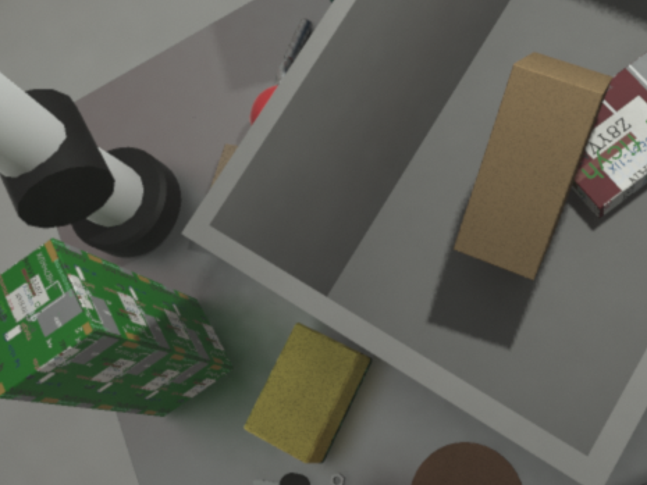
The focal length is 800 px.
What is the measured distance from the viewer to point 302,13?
0.741m

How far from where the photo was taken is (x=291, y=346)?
2.022 feet

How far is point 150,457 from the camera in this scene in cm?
67.1

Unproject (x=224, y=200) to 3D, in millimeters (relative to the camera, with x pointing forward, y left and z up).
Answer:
(459, 55, 24)

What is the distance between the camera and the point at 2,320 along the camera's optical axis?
0.507 m

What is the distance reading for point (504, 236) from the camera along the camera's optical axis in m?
0.537

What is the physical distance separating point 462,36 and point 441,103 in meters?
0.059

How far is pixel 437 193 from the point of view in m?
0.651

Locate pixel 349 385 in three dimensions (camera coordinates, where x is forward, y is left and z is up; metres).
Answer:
(0.607, -0.021, -0.108)

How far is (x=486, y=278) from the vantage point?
0.620 meters

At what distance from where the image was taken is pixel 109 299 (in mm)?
532

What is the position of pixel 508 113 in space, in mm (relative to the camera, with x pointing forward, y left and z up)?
(509, -121, 84)

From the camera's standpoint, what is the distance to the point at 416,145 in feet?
2.163
